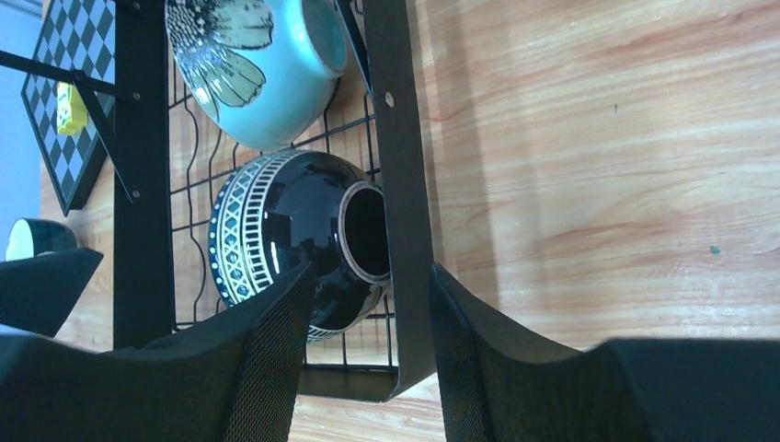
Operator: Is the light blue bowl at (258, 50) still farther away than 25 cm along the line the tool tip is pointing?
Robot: No.
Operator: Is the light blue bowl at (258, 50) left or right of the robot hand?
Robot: Left.
